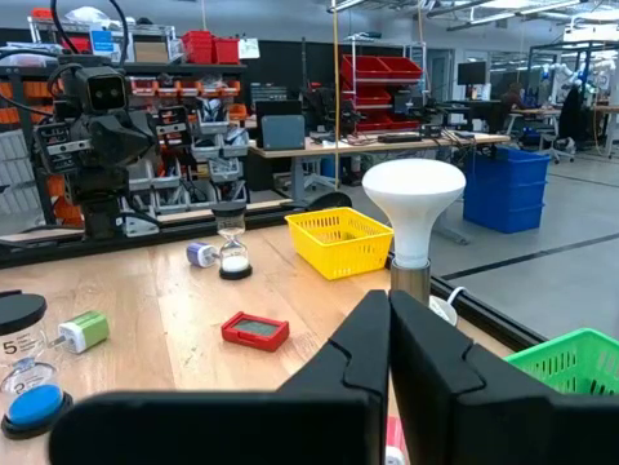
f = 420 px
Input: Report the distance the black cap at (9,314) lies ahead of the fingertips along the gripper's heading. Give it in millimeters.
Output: The black cap at (9,314): 157 millimeters.
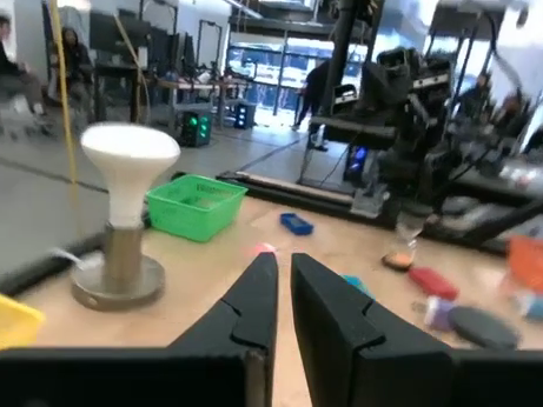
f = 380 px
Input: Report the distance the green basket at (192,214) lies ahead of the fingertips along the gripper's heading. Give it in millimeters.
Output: The green basket at (192,214): 407 millimeters.
